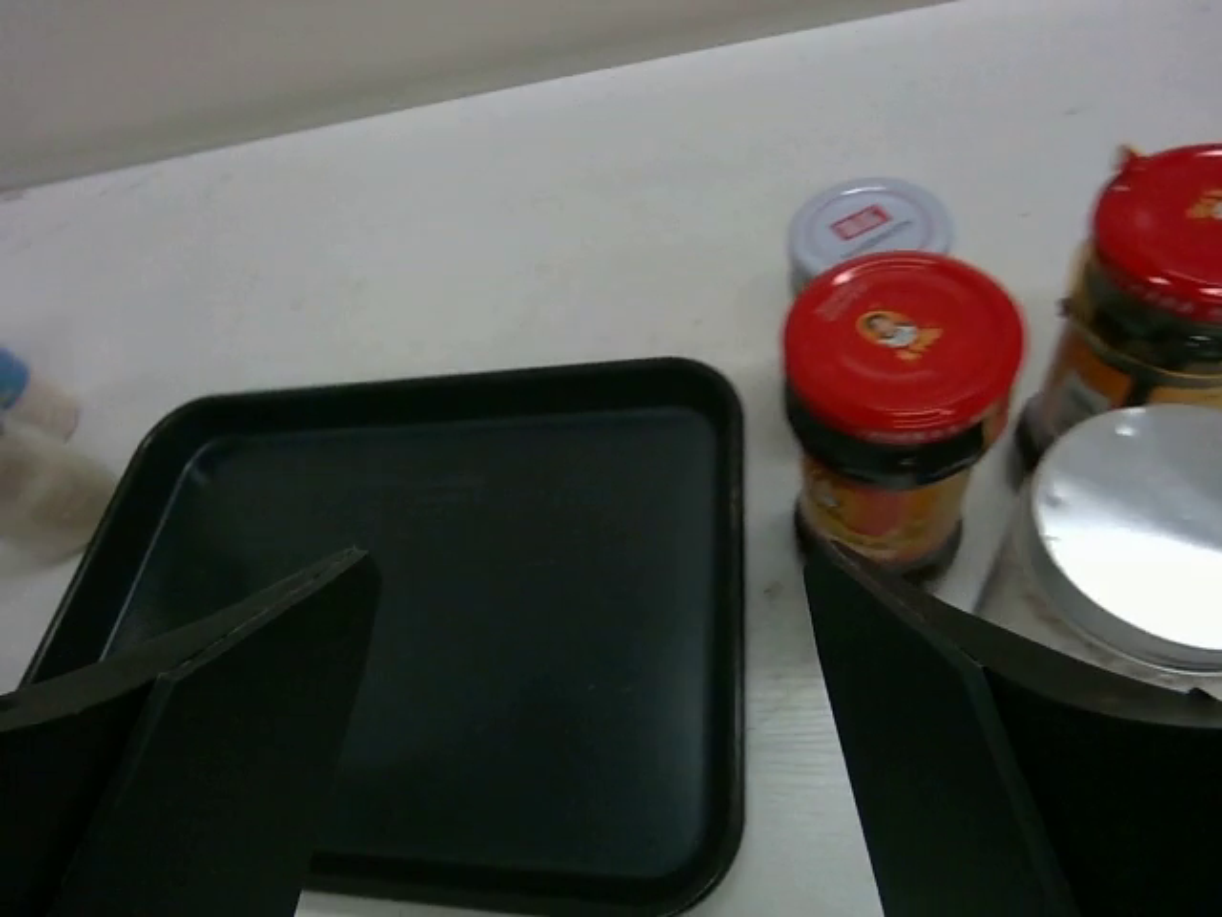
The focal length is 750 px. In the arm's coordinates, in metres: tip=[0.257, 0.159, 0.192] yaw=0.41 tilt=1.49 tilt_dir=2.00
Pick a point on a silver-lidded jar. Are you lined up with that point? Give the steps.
Silver-lidded jar: at (1117, 545)
Where the gripper would land if lowered straight down: (717, 764)
Offset right in the image ≈ 0.105 m
Offset up in the image ≈ 0.004 m
Image right, in the arm's axes = (cos(yaw), sin(yaw)) = (cos(0.41), sin(0.41)) = (0.917, 0.399)
Image up, in the arm's axes = (-sin(yaw), cos(yaw)) = (-0.399, 0.917)
Move = offset right · image right + offset up · image up = 0.105 · (0.917, 0.399) + 0.004 · (-0.399, 0.917) = (0.095, 0.046) m
Target = tip + move = (0.257, 0.159) + (0.095, 0.046) = (0.352, 0.205) m
Distance to move = √(0.095² + 0.046²) = 0.106 m
Lined up (within 0.02 m)? 0.106 ≥ 0.02, so no
